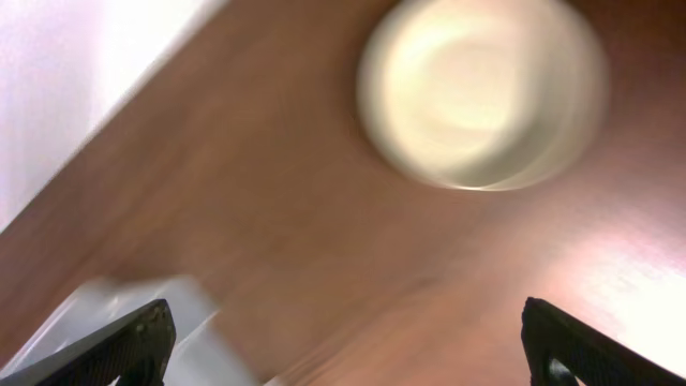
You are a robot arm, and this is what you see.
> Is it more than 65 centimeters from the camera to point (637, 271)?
Nope.
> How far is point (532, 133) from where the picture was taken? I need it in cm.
About 37.1 centimeters.
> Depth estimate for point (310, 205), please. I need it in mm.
About 407 millimeters.
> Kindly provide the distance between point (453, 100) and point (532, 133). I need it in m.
About 0.090 meters.
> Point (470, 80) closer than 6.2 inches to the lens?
Nope.
